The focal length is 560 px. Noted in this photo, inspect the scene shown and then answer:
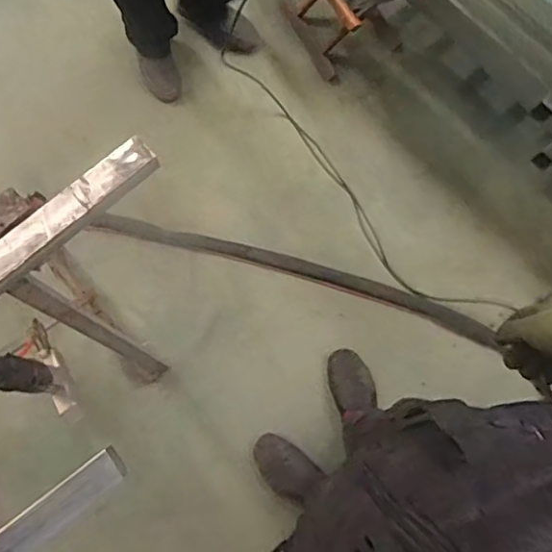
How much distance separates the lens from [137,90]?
1.376 meters

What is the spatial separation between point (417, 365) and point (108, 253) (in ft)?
2.599

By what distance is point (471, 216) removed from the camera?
4.777 ft

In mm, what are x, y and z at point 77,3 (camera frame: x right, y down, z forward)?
(-526, -725, 1347)

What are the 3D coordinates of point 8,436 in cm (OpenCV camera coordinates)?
(-59.3, 34.1, 124.8)

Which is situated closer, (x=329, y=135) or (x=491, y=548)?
(x=491, y=548)

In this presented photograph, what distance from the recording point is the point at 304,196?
1.441 meters

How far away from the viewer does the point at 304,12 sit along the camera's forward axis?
57.55 inches

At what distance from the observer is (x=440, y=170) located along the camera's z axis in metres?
1.477

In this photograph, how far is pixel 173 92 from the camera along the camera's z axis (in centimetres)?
138.9

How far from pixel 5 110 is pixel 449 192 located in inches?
46.71

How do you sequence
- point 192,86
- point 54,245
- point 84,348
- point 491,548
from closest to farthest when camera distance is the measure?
point 491,548
point 54,245
point 84,348
point 192,86

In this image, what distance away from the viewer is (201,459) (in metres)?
1.344

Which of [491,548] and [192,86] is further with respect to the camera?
[192,86]

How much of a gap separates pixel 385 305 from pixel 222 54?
747 mm

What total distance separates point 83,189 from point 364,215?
923mm

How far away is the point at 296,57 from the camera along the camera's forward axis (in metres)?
1.470

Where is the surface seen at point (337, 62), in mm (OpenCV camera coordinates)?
(163, -584, 1473)

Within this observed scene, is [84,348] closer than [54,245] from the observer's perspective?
No

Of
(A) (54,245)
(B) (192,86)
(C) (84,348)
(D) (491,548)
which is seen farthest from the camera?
(B) (192,86)

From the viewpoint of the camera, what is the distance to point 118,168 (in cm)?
63.2

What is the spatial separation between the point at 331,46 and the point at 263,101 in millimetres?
236

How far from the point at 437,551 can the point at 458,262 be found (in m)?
1.206
